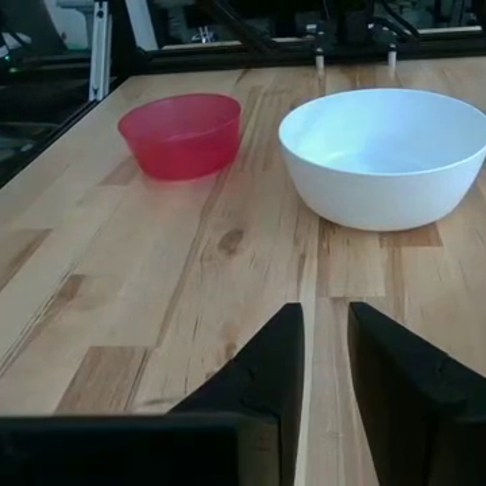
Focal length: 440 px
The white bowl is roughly 13.8 cm across.
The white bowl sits 40.7 cm from the camera.
